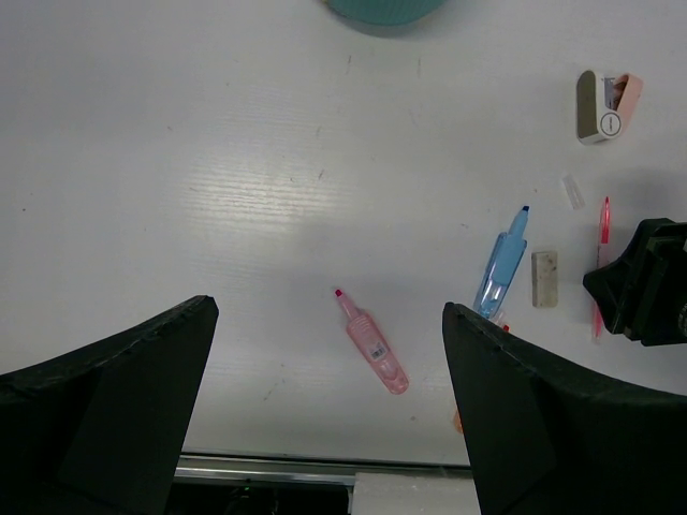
* **the pink marker @ 361,327 end-to-end length (mm):** 118
* **width of the pink marker @ 361,327 (mm):** 24
* **the blue marker @ 509,249 vs the round teal organiser @ 373,15 closest:** round teal organiser
* **depth to the pink marker @ 361,327 (mm):** 392
